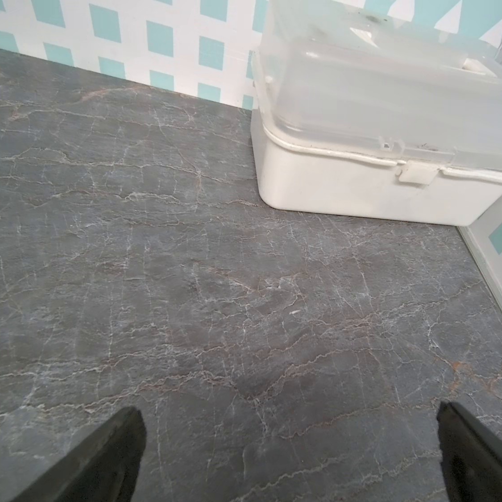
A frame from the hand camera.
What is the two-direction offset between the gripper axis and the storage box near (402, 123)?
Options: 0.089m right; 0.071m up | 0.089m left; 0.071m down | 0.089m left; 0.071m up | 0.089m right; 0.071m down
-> 0.089m right; 0.071m up
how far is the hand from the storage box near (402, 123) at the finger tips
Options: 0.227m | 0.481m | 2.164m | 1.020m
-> 0.227m
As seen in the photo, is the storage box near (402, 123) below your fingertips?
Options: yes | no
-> no
